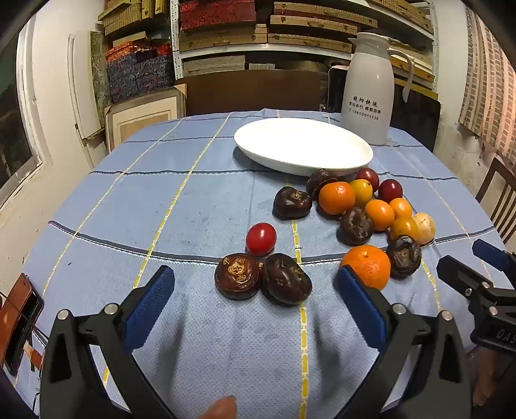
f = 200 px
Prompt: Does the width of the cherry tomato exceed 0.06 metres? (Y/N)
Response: N

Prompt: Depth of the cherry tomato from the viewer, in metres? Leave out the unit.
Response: 0.179

